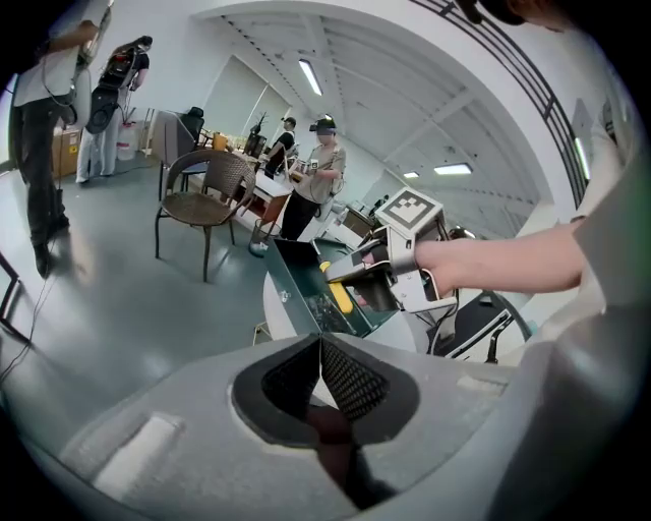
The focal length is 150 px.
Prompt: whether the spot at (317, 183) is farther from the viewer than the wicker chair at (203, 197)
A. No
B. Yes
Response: B

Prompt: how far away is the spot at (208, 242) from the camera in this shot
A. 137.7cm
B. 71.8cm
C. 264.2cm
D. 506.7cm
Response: B

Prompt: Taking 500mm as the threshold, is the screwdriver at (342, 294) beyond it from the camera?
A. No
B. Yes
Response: A

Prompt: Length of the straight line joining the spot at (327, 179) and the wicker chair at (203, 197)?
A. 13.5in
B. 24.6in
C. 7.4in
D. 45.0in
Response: D

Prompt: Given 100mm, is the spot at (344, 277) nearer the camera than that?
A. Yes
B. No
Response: B

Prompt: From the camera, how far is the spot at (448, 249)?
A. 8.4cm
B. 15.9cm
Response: B

